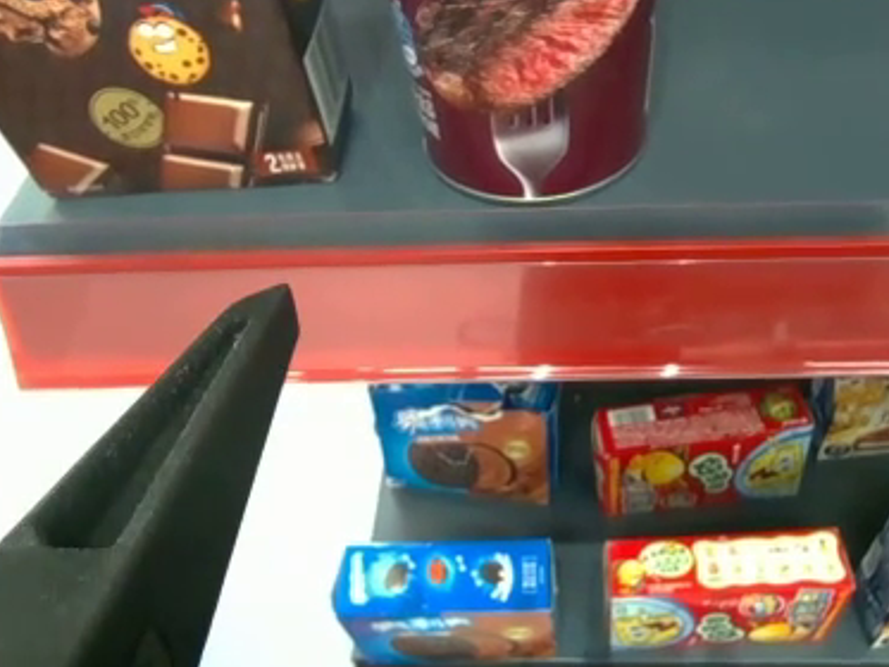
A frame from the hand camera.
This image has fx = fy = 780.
1. How far off is the brown cookie box @ x=137, y=36 from whoever took this picture, in inches?
7.4 inches.
2. wondering how long the orange box @ x=751, y=589 is
I need it in inches.
5.8 inches.
3. how far apart the brown cookie box @ x=137, y=36 and the orange box @ x=751, y=589
I need it in inches.
16.9 inches.
